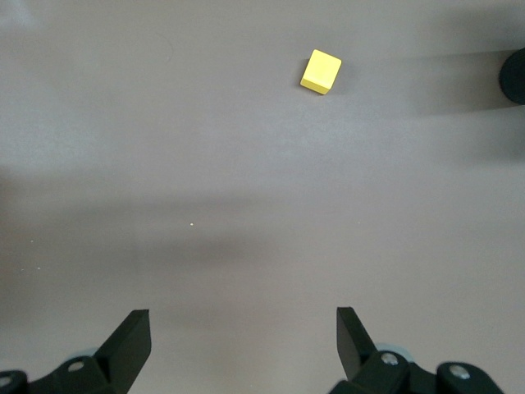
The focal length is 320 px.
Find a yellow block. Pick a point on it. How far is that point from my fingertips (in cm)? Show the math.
Where the fingertips would meet: at (243, 313), depth ≈ 16.4 cm
Yellow block: at (323, 66), depth ≈ 51.7 cm
Forward = object depth − fingertip depth = 51.7 − 16.4 = 35.3 cm
Right of the fingertips ≈ 10.7 cm
Down from the fingertips ≈ -27.6 cm
Straight-line distance = √(forward² + right² + down²) = √(35.3² + 10.7² + (-27.6)²) = 46.1 cm
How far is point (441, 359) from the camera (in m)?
0.619
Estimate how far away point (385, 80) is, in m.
0.559
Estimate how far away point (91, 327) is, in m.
0.628
